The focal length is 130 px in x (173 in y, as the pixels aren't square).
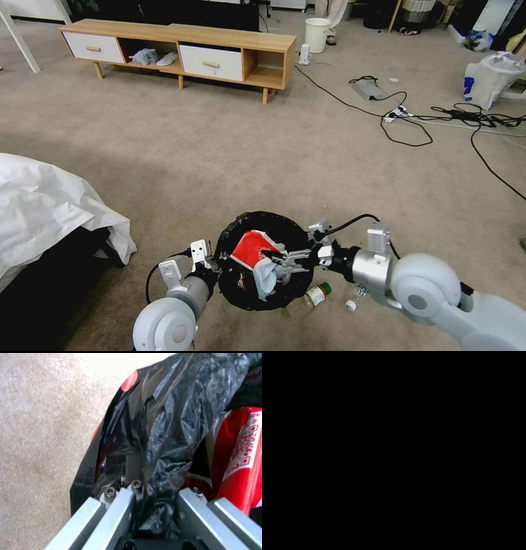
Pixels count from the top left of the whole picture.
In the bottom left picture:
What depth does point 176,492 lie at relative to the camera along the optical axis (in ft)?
0.305

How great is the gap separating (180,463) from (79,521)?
0.067 m

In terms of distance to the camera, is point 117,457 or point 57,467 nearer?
point 117,457

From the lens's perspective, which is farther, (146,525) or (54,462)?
(54,462)

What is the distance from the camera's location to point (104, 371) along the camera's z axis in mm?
567

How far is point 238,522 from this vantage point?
2.80 inches

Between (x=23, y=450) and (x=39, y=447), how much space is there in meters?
0.034

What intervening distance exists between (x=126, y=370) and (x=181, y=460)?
0.633 meters

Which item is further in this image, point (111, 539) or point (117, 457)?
point (117, 457)

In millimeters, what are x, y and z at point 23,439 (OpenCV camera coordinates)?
(-277, -22, 340)

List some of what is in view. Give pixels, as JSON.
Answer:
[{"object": "crinkled black bag", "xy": [169, 408]}]

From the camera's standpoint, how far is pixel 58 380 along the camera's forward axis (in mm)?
441

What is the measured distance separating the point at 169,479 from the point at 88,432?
0.396 metres

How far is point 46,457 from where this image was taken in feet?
1.160

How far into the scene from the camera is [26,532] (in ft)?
0.947

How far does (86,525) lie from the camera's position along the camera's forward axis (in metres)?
0.072

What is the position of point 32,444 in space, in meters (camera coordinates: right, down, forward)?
(-0.259, -0.013, 0.346)

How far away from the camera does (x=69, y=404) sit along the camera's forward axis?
43.5cm
